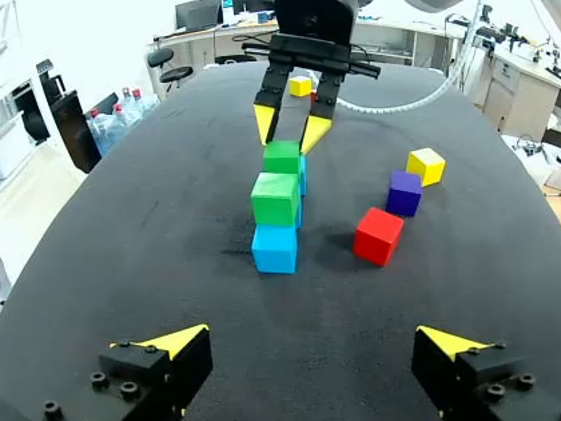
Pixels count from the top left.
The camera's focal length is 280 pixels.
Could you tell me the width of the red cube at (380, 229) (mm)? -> 33 mm.
